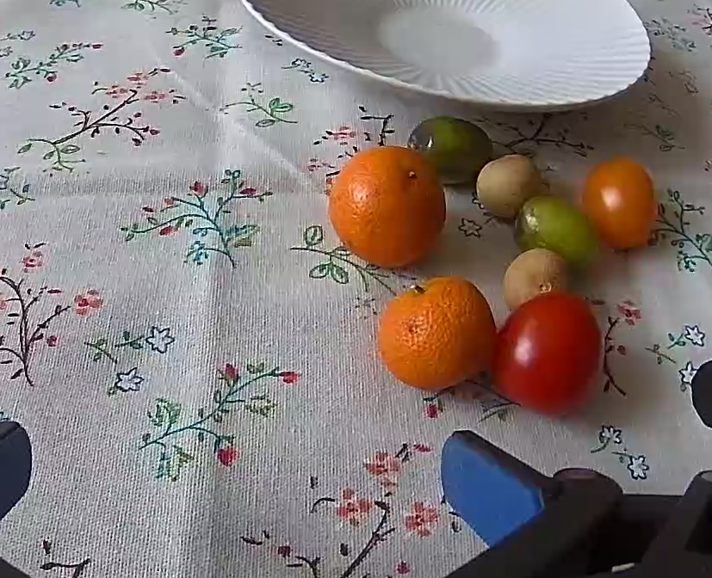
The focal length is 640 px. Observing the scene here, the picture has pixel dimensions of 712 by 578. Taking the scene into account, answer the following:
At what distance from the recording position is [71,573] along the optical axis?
5.86 inches

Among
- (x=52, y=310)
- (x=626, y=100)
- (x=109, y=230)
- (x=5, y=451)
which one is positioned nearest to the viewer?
(x=5, y=451)

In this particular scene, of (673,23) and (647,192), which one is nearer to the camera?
(647,192)

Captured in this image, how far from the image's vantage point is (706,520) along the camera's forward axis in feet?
0.273

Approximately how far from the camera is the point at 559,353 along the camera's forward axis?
0.181 meters

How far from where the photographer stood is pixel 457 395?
0.663ft

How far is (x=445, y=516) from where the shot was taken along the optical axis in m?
0.173

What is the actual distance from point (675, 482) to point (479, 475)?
11.1 centimetres

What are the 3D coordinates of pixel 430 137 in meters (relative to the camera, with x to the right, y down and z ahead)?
(0.030, -0.058, 0.243)

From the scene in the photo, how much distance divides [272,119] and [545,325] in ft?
0.489

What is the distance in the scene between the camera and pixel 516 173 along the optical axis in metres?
0.238

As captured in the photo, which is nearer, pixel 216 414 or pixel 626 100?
pixel 216 414

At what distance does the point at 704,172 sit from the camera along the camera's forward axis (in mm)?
284

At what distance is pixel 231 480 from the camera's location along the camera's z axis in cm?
17.3

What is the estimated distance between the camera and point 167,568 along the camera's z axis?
0.155m

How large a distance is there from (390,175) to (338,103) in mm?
82

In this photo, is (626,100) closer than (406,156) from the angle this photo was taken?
No

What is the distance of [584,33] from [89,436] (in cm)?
29.7

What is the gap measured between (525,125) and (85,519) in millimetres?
245

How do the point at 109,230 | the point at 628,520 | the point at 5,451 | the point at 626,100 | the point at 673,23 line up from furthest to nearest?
the point at 673,23, the point at 626,100, the point at 109,230, the point at 5,451, the point at 628,520

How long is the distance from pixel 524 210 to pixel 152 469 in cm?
15.5

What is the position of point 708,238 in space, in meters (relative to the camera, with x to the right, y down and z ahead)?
(0.158, -0.021, 0.253)

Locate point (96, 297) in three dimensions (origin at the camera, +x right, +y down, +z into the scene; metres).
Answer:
(-0.088, 0.003, 0.206)
